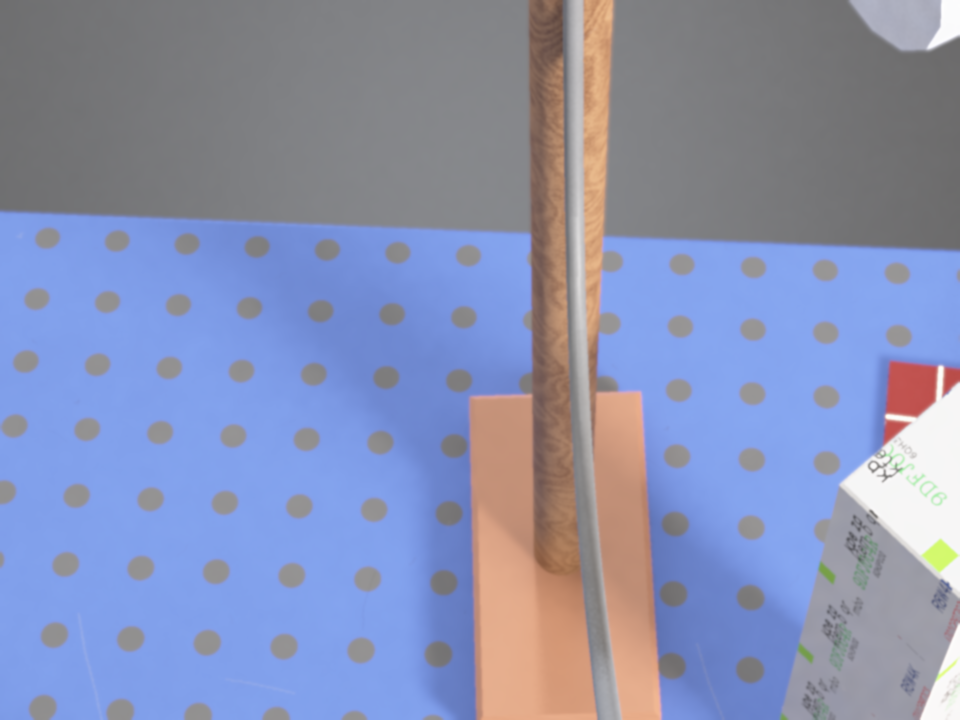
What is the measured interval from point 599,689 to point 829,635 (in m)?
0.204

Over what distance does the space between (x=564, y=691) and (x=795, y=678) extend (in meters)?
0.094

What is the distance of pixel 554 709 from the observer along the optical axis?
716 mm

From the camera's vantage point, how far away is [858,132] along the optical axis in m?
1.943

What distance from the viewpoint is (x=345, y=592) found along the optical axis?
753mm

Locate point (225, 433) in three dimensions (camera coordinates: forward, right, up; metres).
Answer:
(0.781, -0.084, -0.024)

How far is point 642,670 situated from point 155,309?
212 millimetres

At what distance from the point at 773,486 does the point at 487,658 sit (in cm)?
11.4

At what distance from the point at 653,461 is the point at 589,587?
0.312m

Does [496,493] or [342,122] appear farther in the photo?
[342,122]

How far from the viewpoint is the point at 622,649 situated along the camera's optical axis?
2.379ft

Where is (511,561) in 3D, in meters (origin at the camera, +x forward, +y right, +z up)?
(0.740, 0.010, -0.063)

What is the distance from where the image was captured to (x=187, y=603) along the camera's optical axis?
75.2 centimetres

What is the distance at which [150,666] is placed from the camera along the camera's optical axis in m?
0.742

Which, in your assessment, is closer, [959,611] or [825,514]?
[959,611]

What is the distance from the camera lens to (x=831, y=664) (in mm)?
620

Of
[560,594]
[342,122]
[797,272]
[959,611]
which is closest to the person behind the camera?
[959,611]

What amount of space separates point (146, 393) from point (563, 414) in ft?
0.654

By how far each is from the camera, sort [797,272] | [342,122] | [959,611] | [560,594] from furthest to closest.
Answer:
[342,122]
[797,272]
[560,594]
[959,611]

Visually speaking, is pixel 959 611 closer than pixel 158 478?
Yes

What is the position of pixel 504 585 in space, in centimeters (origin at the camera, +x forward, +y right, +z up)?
(73.6, 0.8, -7.0)

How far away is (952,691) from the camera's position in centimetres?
59.8

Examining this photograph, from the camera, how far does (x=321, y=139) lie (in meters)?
1.952
